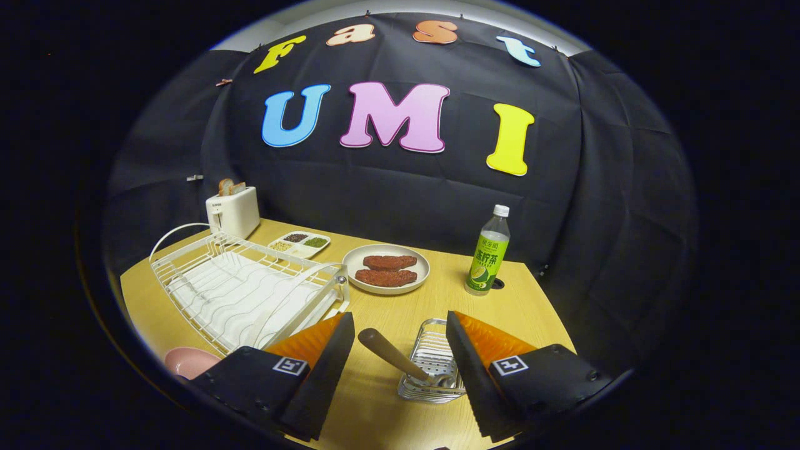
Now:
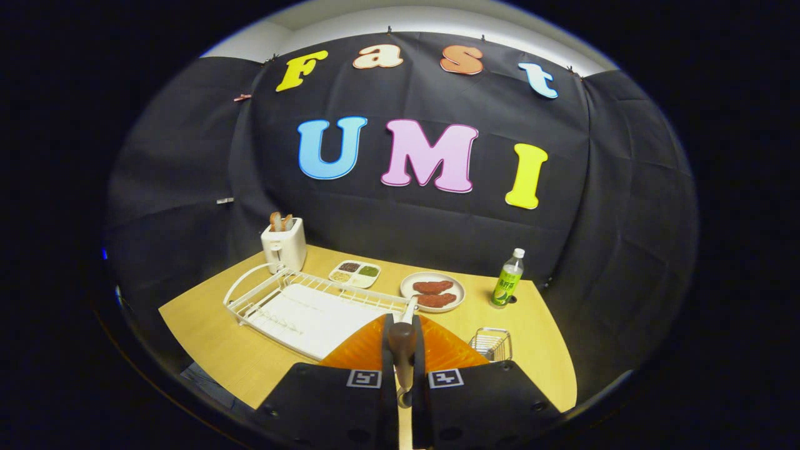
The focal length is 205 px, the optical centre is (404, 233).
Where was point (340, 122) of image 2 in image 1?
[304, 91]
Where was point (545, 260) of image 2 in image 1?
[540, 241]
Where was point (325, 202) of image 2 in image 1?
[283, 171]
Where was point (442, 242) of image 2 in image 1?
[409, 214]
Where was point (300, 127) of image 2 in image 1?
[267, 100]
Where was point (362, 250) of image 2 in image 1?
[320, 224]
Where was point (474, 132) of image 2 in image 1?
[445, 91]
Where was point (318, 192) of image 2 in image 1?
[278, 161]
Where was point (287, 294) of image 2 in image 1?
[216, 261]
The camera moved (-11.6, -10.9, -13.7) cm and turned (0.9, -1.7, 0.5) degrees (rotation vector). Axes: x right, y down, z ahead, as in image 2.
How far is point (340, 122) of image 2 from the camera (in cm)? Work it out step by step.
Same point in image 1: (304, 91)
Lens distortion: too large to triangulate
Estimated depth: about 69.6 cm
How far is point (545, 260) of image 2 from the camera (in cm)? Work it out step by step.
Same point in image 1: (540, 241)
Lens distortion: too large to triangulate
Estimated depth: about 81.5 cm
